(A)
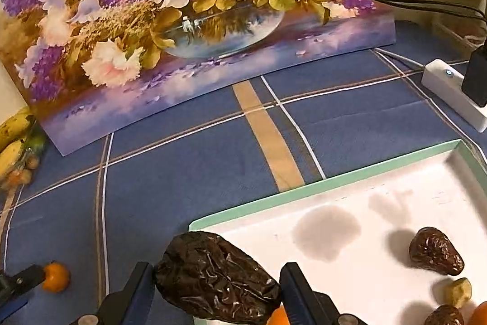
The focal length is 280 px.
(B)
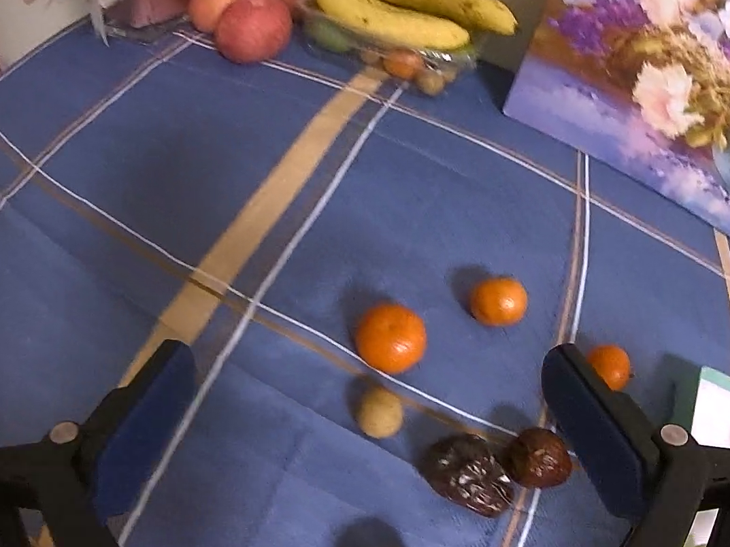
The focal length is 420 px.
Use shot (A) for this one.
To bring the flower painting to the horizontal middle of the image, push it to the right.
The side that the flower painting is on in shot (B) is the right.
